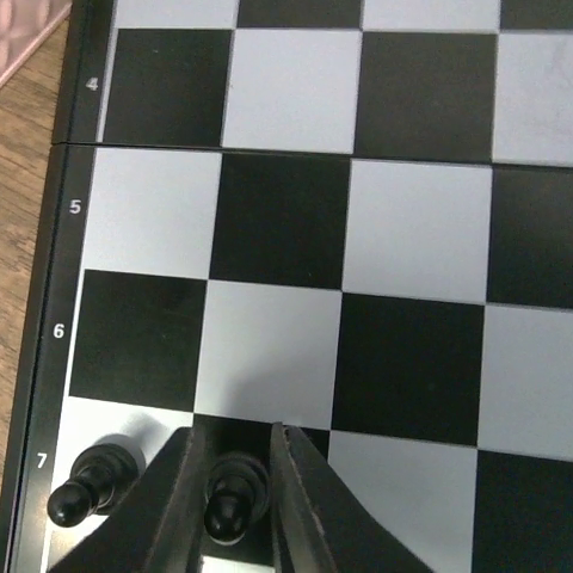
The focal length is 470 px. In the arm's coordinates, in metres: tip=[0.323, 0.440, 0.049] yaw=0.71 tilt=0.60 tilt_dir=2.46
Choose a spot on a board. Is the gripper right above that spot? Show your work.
Board: at (328, 217)
Going straight down, the gripper lands at: (243, 443)
Offset right in the picture ~ 0.021 m
Offset up in the picture ~ 0.053 m
Picture right, in the arm's axes = (cos(yaw), sin(yaw)) = (cos(0.71), sin(0.71)) = (0.758, 0.652)
Picture up, in the arm's axes = (-sin(yaw), cos(yaw)) = (-0.652, 0.758)
Move = offset right * picture right + offset up * picture up = 0.021 * (0.758, 0.652) + 0.053 * (-0.652, 0.758) = (-0.019, 0.054) m
Goal = tip + move = (0.323, 0.440) + (-0.019, 0.054) = (0.304, 0.494) m
Length of the move = sqrt((-0.019)**2 + 0.054**2) = 0.057 m
Lined up (within 0.02 m)? 0.057 >= 0.02, so no
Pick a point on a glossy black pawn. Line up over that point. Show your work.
Glossy black pawn: at (105, 470)
Going straight down, the gripper lands at: (243, 443)
Offset right in the picture ~ -0.029 m
Offset up in the picture ~ -0.005 m
Picture right, in the arm's axes = (cos(yaw), sin(yaw)) = (cos(0.71), sin(0.71)) = (0.758, 0.652)
Picture up, in the arm's axes = (-sin(yaw), cos(yaw)) = (-0.652, 0.758)
Move = offset right * picture right + offset up * picture up = -0.029 * (0.758, 0.652) + (-0.005) * (-0.652, 0.758) = (-0.019, -0.023) m
Goal = tip + move = (0.323, 0.440) + (-0.019, -0.023) = (0.304, 0.417) m
Length of the move = sqrt((-0.019)**2 + (-0.023)**2) = 0.030 m
Already lined up (within 0.02 m)? 0.030 >= 0.02, so no
